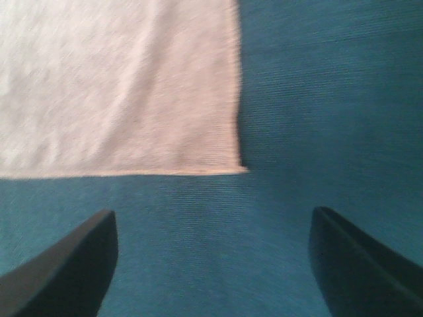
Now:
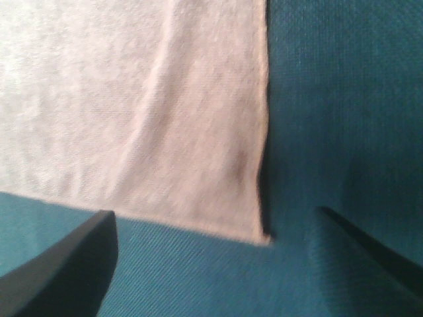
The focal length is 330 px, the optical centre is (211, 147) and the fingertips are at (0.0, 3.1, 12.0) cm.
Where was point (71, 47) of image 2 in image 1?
[50, 27]
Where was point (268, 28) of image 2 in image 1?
[240, 5]
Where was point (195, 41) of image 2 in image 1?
[176, 19]
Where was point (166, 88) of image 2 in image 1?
[150, 56]
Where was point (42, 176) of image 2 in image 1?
[9, 152]
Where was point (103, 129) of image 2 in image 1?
[84, 98]
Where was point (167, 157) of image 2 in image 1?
[151, 115]
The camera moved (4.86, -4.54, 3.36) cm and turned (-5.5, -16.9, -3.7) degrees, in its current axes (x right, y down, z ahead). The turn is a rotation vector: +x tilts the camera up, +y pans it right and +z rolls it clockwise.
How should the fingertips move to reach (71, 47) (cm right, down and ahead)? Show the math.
In image 1: (50, 27)
Lens distortion: small
Corrected for the turn = (50, 27) rotated by (5.5, 16.9, 3.7) degrees = (163, -4)
Parallax in x = 163 - 71 = 92 px
Pixels from centre = 163 - 211 = -48 px
Depth = (focal length * move right - pixels from centre * move ahead) / parallax = (330 * 4.86 - (-48) * 3.36) / 92 = (1603.8 - (-161.28)) / 92 = 1765.08 / 92 = 19.2 cm
Right of the camera = (x - centre x) * depth / focal length = (71 - 211) * 19.2 / 330 = -8.1 cm
Down from the camera = (y - centre y) * depth / focal length = (47 - 147) * 19.2 / 330 = -5.8 cm
From the fingertips = (right, down, depth) - fingertips = (-8.1, -5.8, 19.2) - (0.0, 3.1, 12.0) = (-8.1, -8.9, 7.2) cm
Between the fingers? no
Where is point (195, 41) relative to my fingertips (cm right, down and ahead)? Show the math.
In image 1: (176, 19)
Lens distortion: small
Corrected for the turn = (176, 19) rotated by (5.5, 16.9, 3.7) degrees = (285, -21)
Parallax in x = 285 - 195 = 90 px
Pixels from centre = 285 - 211 = 74 px
Depth = (focal length * move right - pixels from centre * move ahead) / parallax = (330 * 4.86 - 74 * 3.36) / 90 = (1603.8 - 248.64) / 90 = 1355.16 / 90 = 15.1 cm
Right of the camera = (x - centre x) * depth / focal length = (195 - 211) * 15.1 / 330 = -0.7 cm
Down from the camera = (y - centre y) * depth / focal length = (41 - 147) * 15.1 / 330 = -4.9 cm
From the fingertips = (right, down, depth) - fingertips = (-0.7, -4.9, 15.1) - (0.0, 3.1, 12.0) = (-0.7, -8.0, 3.1) cm
Between the fingers? no
